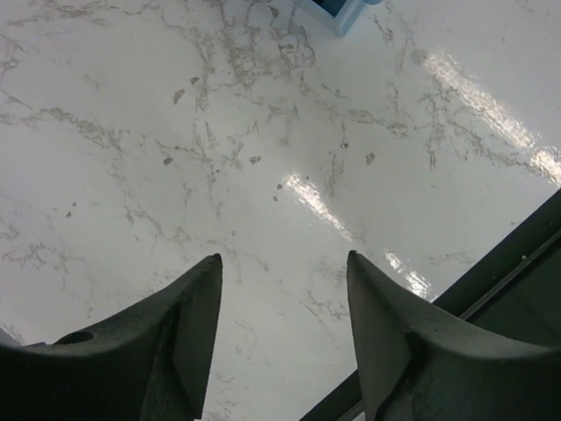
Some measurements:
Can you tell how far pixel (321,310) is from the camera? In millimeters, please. 389
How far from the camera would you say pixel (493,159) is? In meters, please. 0.334
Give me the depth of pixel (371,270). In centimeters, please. 11.7
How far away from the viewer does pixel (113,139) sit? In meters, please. 0.380
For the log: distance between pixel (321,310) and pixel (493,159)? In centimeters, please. 21.1
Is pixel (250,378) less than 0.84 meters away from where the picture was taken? yes
